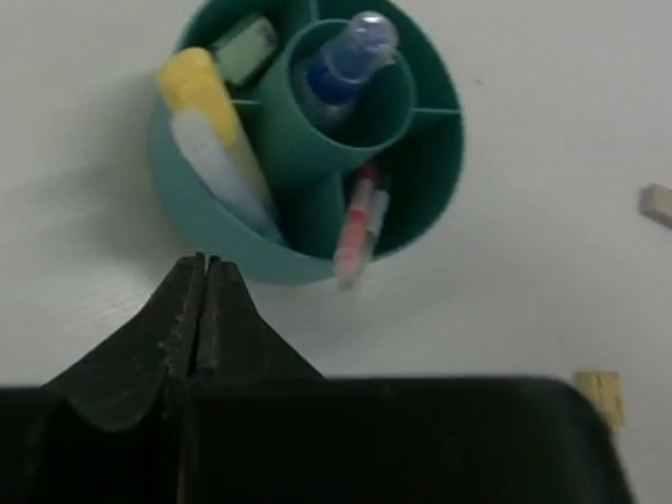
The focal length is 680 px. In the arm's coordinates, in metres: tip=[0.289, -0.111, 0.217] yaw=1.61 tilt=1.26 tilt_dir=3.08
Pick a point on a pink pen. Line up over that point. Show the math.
Pink pen: pixel (353, 237)
Going straight down, the gripper lands at: (102, 377)
Gap right in the image ≈ 0.085 m
Gap up in the image ≈ 0.045 m
Image right, in the arm's axes = (cos(yaw), sin(yaw)) = (cos(1.61), sin(1.61)) = (-0.039, 0.999)
Image up, in the arm's axes = (-sin(yaw), cos(yaw)) = (-0.999, -0.039)
Move = gap right · image right + gap up · image up = 0.085 · (-0.039, 0.999) + 0.045 · (-0.999, -0.039) = (-0.048, 0.083) m
Goal = tip + move = (0.289, -0.111) + (-0.048, 0.083) = (0.241, -0.028) m
Distance to move = √((-0.048)² + 0.083²) = 0.096 m
Lined up already (within 0.02 m)? 0.096 ≥ 0.02, so no
